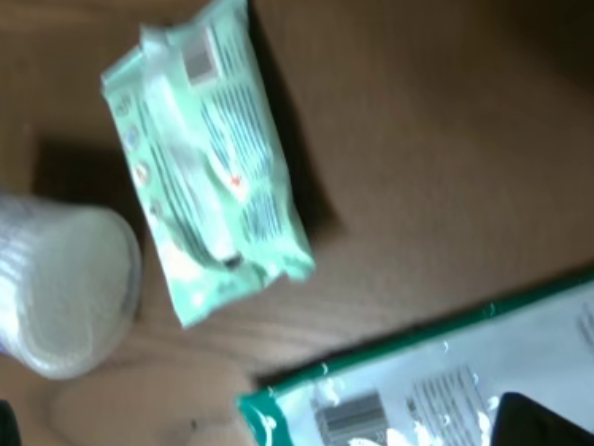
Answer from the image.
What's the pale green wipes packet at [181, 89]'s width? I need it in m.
0.068
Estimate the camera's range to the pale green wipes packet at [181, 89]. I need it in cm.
22.3
